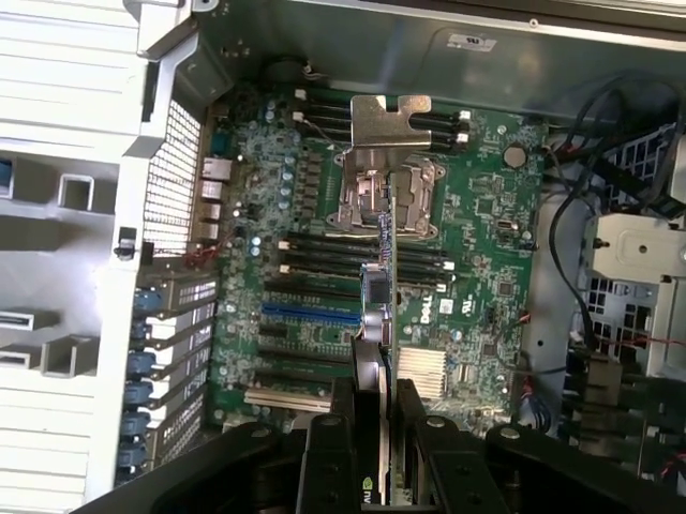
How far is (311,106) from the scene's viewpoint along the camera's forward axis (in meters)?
0.382

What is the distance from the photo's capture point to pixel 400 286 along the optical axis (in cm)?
38.9

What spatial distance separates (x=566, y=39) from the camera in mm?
256

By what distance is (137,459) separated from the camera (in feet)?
0.895

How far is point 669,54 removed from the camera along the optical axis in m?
0.257

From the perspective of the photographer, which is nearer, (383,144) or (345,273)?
(383,144)

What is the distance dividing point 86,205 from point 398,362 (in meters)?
0.321

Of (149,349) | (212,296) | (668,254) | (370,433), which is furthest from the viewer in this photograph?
(212,296)

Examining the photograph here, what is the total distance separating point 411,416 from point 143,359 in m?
0.207

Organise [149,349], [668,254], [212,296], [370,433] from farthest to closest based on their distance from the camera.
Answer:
[212,296], [668,254], [149,349], [370,433]

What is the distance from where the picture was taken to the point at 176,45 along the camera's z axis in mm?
252

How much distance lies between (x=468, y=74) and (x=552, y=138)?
0.121 metres

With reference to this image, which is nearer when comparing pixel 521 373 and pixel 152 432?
pixel 152 432

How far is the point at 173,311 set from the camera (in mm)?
287

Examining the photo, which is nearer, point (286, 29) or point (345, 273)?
point (286, 29)

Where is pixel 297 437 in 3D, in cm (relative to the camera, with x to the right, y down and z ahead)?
(-1.2, 4.6, 11.0)

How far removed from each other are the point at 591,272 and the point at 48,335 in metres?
0.485

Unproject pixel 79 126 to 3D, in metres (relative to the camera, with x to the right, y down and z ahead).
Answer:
(-0.255, -0.130, 0.406)

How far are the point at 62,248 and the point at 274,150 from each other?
0.744 ft

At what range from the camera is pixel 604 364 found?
0.319 meters

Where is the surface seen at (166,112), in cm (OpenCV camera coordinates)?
(-10.6, -8.9, 25.2)

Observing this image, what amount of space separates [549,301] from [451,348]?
4.18 inches

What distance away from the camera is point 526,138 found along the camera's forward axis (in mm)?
388
